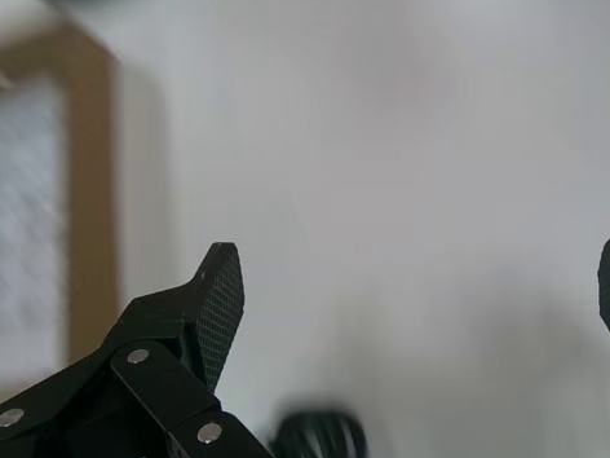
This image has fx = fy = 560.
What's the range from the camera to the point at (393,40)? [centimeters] 34.5 cm
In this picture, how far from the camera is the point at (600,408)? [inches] 10.0 in
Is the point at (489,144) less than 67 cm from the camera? yes
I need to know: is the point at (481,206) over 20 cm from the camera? yes
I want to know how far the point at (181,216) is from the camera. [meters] 0.368 m
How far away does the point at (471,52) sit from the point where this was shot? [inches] 12.7 in
